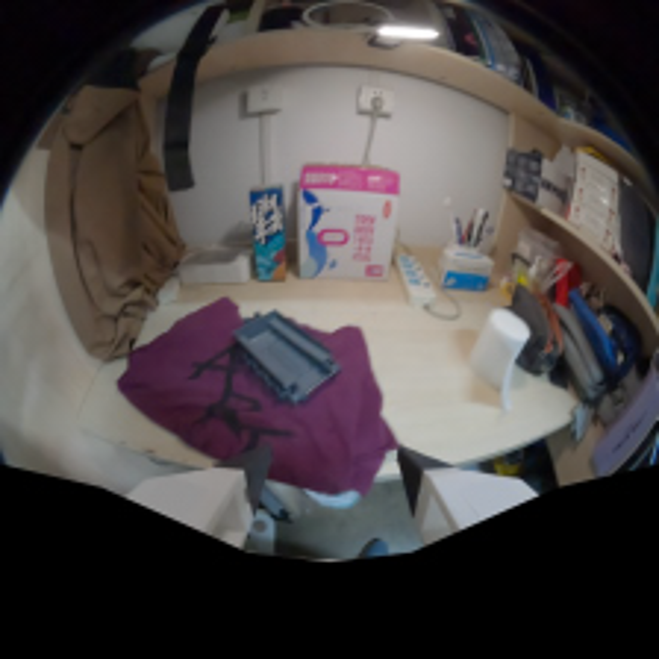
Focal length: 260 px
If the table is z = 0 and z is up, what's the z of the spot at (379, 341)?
0.000 m

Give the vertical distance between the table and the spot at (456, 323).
0.000 m

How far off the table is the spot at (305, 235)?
0.118 m

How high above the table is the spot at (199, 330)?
0.018 m

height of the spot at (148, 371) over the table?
0.019 m

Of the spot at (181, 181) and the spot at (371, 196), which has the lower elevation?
The spot at (371, 196)

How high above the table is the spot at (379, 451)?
0.016 m

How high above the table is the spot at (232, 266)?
0.049 m

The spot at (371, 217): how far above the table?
0.167 m

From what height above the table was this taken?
0.318 m

